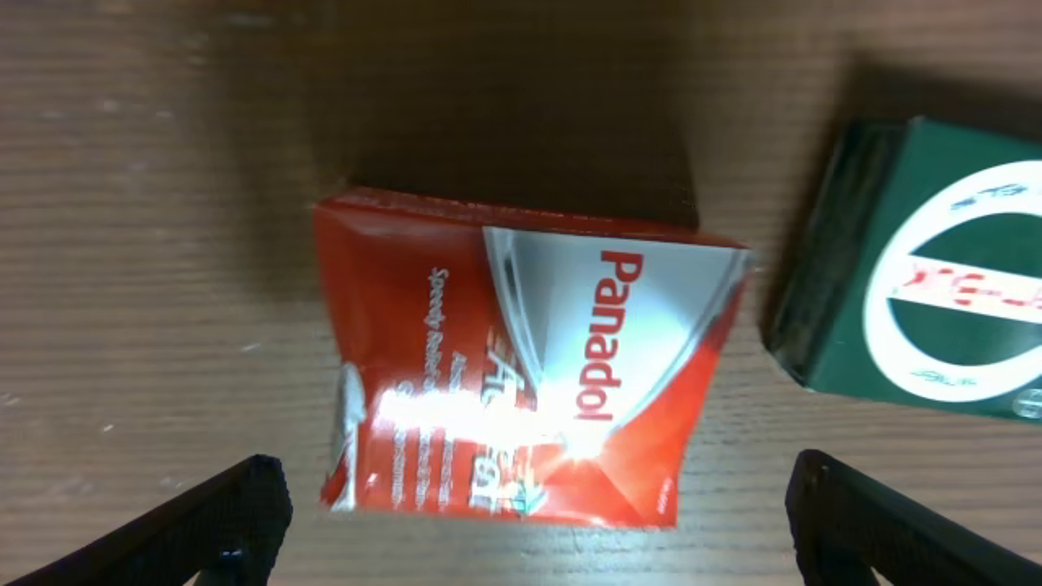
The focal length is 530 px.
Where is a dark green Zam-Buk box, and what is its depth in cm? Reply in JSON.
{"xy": [906, 327], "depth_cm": 11.9}
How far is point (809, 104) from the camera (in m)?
0.12
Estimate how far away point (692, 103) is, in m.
0.12
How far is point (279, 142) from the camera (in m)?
0.12
